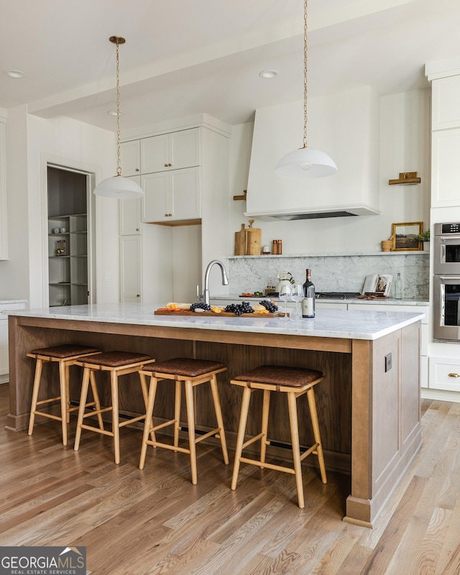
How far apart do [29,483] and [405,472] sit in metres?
2.02

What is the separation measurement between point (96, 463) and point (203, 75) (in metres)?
3.18

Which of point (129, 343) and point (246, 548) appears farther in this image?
point (129, 343)

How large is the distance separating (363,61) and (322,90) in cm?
67

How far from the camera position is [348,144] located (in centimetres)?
466

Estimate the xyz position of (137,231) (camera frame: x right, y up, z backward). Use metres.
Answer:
(-1.12, 0.69, -5.96)

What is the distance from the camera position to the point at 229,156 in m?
5.86

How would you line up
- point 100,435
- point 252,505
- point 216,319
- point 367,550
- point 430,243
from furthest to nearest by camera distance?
point 430,243 > point 100,435 > point 216,319 > point 252,505 > point 367,550

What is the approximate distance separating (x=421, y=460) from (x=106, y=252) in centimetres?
433

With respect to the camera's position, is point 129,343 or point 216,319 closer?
point 216,319

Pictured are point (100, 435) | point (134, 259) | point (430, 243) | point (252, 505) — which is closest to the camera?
point (252, 505)

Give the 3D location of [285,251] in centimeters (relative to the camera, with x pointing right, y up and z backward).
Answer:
(63, 41, -555)

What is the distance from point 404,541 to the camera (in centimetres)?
200

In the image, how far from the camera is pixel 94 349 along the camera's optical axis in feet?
11.5

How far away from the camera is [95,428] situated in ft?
10.8

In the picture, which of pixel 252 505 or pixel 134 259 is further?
pixel 134 259

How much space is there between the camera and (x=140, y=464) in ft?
9.04

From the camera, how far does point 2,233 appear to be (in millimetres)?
5207

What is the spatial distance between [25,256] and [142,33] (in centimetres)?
263

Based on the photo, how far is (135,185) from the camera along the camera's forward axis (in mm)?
3643

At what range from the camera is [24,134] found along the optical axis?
5094 millimetres

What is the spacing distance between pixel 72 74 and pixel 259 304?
2860 mm

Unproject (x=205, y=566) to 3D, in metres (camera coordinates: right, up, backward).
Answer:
(-0.09, -1.05, -1.84)
